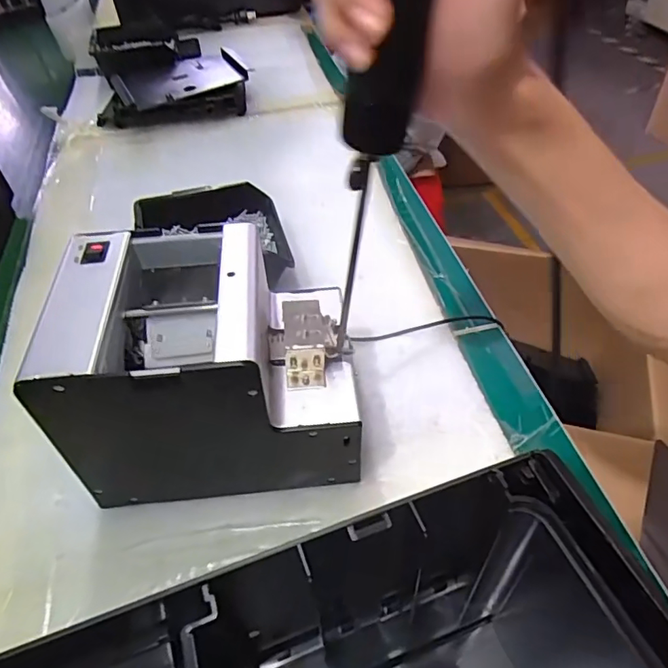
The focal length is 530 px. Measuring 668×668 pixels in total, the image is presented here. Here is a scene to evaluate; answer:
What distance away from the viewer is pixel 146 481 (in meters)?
0.35

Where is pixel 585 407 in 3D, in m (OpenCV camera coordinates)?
(0.535, 0.157, 1.130)

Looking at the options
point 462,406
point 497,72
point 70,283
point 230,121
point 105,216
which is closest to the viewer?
point 497,72

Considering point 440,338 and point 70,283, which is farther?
point 440,338

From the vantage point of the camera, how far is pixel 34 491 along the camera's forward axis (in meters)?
0.38

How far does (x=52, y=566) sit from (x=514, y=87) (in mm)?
378

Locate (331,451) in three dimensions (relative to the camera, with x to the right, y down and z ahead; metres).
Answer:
(-0.002, 0.076, 0.344)

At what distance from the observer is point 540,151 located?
246mm

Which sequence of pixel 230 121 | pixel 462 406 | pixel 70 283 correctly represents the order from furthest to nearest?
pixel 230 121
pixel 462 406
pixel 70 283

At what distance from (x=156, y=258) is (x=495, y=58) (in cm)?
24.7

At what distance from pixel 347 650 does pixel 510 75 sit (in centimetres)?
29.8

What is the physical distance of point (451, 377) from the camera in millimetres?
436

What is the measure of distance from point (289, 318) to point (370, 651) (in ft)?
0.66

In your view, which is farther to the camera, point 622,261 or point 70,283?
point 70,283

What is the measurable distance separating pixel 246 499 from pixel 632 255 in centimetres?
28.1

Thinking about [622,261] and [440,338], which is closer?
[622,261]

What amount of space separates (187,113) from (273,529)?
0.63 m

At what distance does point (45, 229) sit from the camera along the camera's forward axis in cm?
62.2

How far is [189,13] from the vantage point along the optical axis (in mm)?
1046

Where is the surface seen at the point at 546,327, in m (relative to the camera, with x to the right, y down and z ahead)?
(0.457, -0.014, 1.141)

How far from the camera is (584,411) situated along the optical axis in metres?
1.13

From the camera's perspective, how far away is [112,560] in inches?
13.53

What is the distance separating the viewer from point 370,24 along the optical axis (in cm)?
20.0
